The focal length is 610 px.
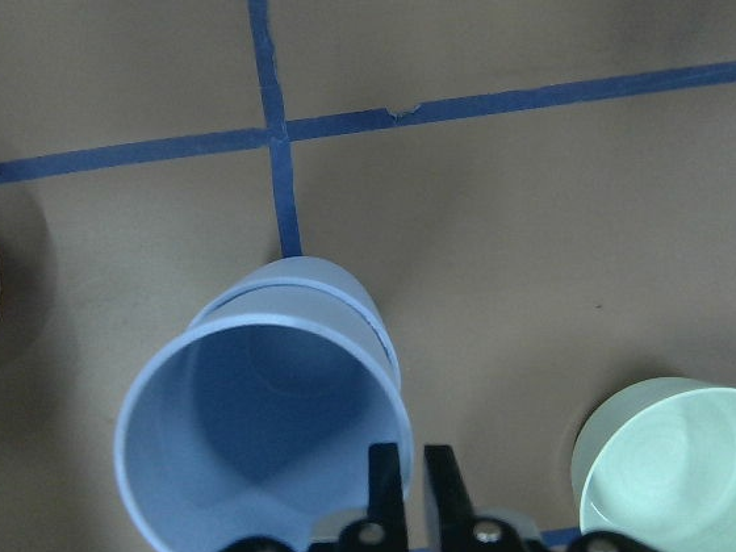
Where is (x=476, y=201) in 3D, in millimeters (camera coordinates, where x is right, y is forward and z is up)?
(54, 303, 37)

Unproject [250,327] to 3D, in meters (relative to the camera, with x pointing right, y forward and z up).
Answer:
(-0.047, 0.244, -0.021)

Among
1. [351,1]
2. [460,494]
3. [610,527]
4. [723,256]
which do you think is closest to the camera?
[460,494]

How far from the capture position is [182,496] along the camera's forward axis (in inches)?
6.11

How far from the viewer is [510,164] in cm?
30.0

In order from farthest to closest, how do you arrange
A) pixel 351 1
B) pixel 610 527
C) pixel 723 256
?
pixel 610 527, pixel 723 256, pixel 351 1

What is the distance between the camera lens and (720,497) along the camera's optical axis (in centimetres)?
33.3

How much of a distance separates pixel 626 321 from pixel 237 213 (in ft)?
0.677

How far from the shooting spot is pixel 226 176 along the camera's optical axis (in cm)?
29.8

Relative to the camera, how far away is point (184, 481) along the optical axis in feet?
0.523

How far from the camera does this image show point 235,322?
0.145m

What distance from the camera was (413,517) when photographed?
337 mm

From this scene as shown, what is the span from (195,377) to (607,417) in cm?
21.4

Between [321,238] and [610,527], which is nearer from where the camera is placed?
[321,238]

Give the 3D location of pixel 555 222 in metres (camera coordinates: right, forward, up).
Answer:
(0.094, 0.307, 0.027)

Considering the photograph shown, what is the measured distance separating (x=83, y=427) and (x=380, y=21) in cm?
25.5

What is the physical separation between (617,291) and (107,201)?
0.260 m

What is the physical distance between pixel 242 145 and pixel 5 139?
0.373ft

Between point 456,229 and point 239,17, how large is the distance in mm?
145

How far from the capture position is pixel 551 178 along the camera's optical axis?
0.302m

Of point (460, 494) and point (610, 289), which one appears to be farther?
point (610, 289)

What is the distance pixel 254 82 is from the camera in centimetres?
28.9

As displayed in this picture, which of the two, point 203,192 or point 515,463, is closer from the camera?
point 203,192
